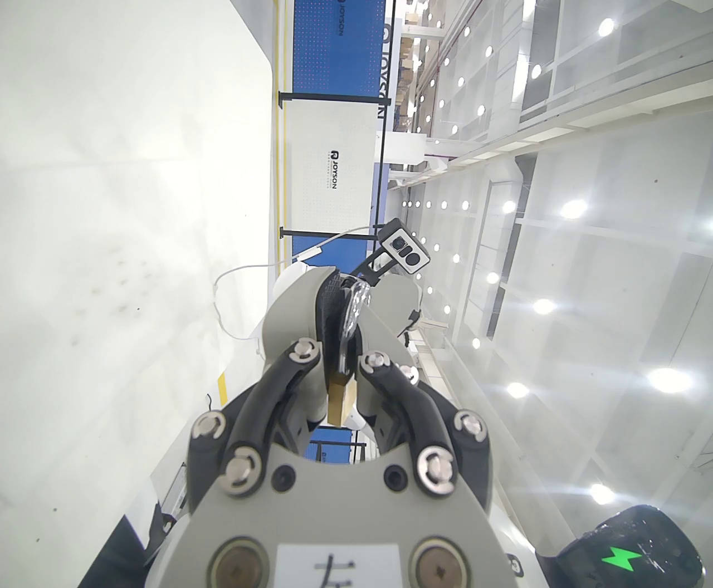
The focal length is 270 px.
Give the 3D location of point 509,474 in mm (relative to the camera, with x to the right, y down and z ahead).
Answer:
(2933, 3226, 4550)

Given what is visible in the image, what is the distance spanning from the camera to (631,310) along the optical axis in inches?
121.16

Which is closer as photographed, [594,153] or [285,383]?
[285,383]

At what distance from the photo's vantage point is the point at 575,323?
3748mm

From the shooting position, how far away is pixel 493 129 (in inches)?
180.67

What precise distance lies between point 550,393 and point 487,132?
464.9 cm

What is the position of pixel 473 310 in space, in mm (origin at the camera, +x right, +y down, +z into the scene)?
(2684, 345, 5550)

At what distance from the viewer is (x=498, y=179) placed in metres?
4.865

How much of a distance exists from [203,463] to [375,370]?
0.181 ft

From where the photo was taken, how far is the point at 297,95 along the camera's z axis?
8.491 ft

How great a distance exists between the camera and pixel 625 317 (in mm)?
3144

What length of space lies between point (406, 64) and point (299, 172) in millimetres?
5226

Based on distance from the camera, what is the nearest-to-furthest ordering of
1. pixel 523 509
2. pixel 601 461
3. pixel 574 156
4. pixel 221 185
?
1. pixel 221 185
2. pixel 601 461
3. pixel 574 156
4. pixel 523 509

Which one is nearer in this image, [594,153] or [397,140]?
[594,153]

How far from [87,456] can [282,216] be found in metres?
3.051

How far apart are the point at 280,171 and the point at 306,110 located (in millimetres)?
656

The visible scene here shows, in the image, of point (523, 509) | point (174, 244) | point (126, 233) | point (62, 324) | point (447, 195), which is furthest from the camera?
point (447, 195)

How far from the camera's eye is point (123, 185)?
0.747 feet

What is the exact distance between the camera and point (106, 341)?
0.228 metres

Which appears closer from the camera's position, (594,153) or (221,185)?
(221,185)

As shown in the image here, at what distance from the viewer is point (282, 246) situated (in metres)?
3.169

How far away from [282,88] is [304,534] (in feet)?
10.994

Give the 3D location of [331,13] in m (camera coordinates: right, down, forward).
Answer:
(-0.134, -2.609, 2.303)
